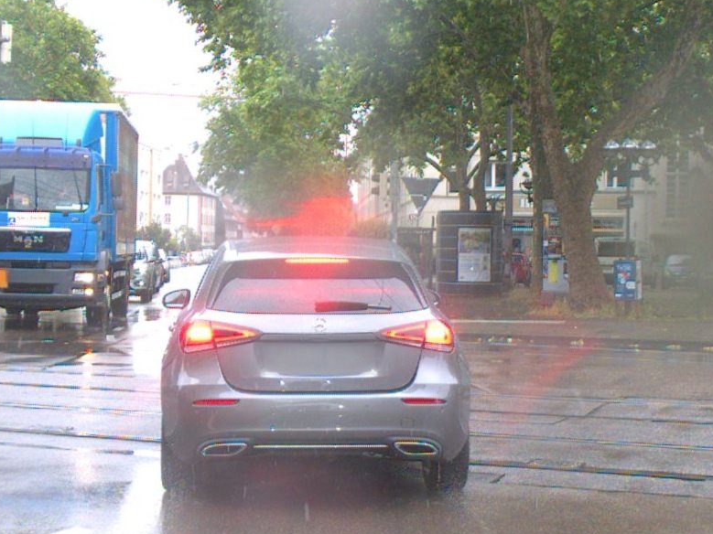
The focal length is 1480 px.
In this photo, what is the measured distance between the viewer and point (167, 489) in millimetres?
7669

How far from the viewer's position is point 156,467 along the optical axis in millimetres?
7727

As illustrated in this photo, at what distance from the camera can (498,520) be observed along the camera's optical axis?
778cm

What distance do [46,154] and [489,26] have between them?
1788 cm

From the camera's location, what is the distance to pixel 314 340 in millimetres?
7904

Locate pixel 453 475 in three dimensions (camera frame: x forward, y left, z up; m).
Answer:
(7.91, -0.52, -1.06)

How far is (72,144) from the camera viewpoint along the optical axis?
84.3ft

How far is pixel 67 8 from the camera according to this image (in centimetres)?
7307

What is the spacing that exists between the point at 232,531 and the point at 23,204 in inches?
688

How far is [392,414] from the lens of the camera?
782 centimetres

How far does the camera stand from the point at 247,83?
59.4 meters

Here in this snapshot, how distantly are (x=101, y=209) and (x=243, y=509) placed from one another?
17.8 metres

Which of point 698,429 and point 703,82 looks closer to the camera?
point 698,429

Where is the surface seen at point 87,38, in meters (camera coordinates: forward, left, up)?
(71.89, 13.17, 10.64)

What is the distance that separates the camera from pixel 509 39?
4073 centimetres

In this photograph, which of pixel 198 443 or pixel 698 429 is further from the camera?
pixel 698 429

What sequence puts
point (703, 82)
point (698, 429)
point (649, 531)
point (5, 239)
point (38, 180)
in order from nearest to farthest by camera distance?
1. point (649, 531)
2. point (698, 429)
3. point (5, 239)
4. point (38, 180)
5. point (703, 82)

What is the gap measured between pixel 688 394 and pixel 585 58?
27680 millimetres

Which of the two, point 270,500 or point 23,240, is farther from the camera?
point 23,240

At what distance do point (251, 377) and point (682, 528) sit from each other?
2.36m

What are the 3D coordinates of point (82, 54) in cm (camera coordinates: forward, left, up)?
(7105, 1325, 980)

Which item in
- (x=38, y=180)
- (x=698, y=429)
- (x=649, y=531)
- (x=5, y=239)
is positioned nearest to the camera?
(x=649, y=531)

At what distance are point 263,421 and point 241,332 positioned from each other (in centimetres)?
47
